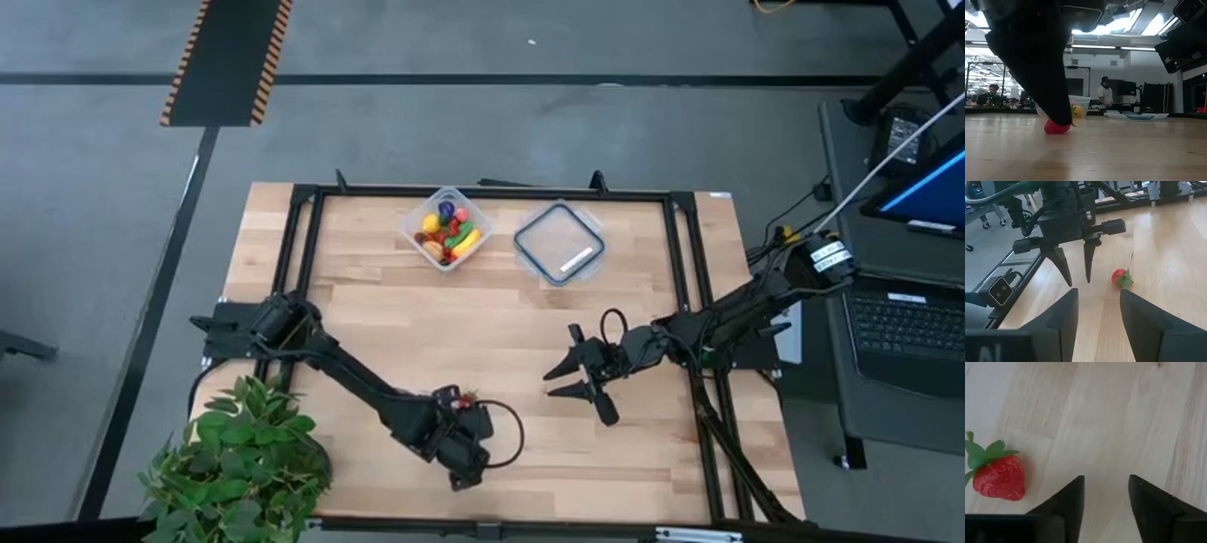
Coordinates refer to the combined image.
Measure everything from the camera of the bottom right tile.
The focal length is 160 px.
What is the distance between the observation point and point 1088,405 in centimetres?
12.6

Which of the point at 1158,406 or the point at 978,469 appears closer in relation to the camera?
the point at 978,469

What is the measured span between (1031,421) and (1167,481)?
113 millimetres

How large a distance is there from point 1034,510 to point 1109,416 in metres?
0.089

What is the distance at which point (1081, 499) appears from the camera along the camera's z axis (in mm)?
92

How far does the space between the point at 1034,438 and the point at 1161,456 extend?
0.318ft

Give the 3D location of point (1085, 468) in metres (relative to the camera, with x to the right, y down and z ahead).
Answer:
(-0.001, 0.012, 0.122)

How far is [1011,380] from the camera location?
126 mm

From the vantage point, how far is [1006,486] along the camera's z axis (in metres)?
0.106

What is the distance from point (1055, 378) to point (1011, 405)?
1.57 inches

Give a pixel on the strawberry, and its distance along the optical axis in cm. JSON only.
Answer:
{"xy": [999, 477], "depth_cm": 10.2}

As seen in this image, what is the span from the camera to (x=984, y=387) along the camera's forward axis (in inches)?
4.94

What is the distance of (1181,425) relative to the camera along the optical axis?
0.126 m

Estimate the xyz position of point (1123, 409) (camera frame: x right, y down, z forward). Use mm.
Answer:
(29, -33, 126)

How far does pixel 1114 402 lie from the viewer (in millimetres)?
126

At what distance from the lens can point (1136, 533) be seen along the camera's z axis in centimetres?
12.0

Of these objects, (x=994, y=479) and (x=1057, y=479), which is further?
(x=1057, y=479)
